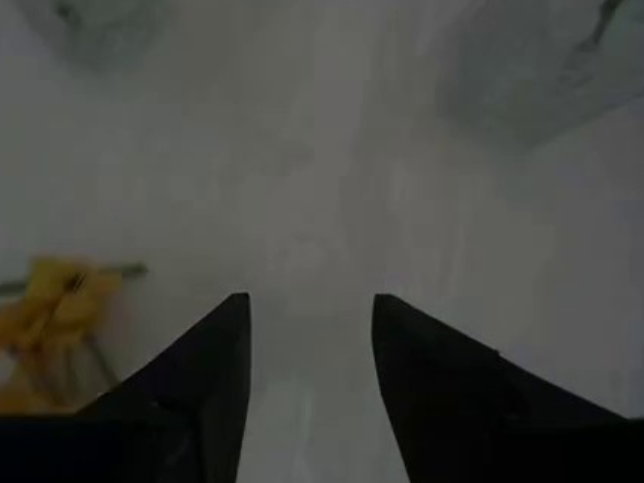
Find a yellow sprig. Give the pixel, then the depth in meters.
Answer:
(42, 313), 0.161 meters

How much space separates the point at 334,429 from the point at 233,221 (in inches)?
3.93

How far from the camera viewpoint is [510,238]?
0.239 metres

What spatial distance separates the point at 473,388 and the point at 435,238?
0.552 feet

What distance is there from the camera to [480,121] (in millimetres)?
241

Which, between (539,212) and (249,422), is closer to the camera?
(249,422)

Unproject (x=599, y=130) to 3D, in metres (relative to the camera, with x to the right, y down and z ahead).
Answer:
(0.137, -0.056, 0.256)

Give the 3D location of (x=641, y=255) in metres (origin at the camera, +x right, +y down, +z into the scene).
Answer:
(0.154, 0.006, 0.253)

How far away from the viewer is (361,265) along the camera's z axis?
0.222 metres

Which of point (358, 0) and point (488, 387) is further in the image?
point (358, 0)

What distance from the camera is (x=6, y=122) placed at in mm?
196

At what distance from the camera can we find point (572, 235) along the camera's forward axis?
0.246m

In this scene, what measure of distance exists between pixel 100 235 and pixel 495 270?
179 mm

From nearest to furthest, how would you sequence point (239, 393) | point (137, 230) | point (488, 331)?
point (239, 393), point (137, 230), point (488, 331)

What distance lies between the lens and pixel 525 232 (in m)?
0.241

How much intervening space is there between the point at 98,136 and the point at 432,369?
18.4 cm

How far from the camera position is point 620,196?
0.254 m

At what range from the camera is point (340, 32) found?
232 millimetres
